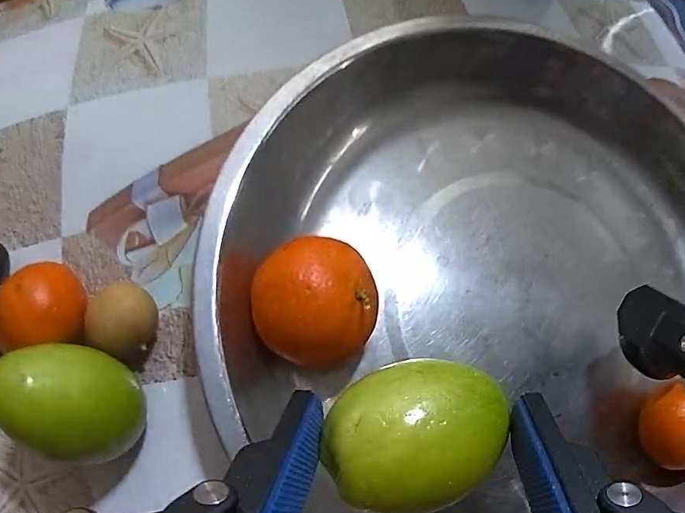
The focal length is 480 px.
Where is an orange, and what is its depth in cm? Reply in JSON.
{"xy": [314, 291], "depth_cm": 13.1}
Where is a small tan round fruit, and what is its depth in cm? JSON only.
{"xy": [120, 323], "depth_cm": 12.8}
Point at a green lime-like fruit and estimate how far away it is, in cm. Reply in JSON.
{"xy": [413, 435], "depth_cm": 9.9}
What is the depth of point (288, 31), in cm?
19.5
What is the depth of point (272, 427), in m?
0.129
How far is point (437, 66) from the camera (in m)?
0.182
